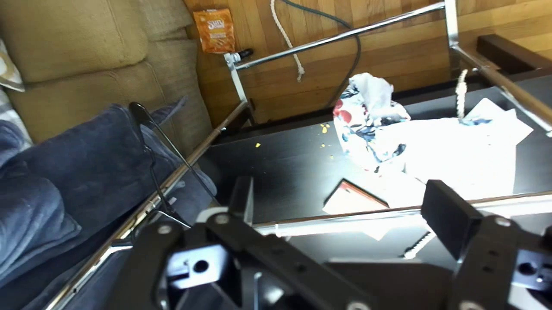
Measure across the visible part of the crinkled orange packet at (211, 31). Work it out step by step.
Real span: about 14.3 cm
Opposite edges: (198, 33), (234, 29)
Apparent span = sqrt((234 - 198)^2 + (33 - 29)^2) = 36 px
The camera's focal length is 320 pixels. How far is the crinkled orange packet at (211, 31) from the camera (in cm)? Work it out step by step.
Depth = focal length * real span / apparent span = 320 * 14.3 / 36 = 127.1 cm
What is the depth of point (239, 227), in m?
0.112
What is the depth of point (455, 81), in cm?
84.4
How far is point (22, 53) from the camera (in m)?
0.867
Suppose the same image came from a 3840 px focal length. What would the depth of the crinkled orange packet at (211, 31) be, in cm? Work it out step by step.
Depth = focal length * real span / apparent span = 3840 * 14.3 / 36 = 1525.3 cm
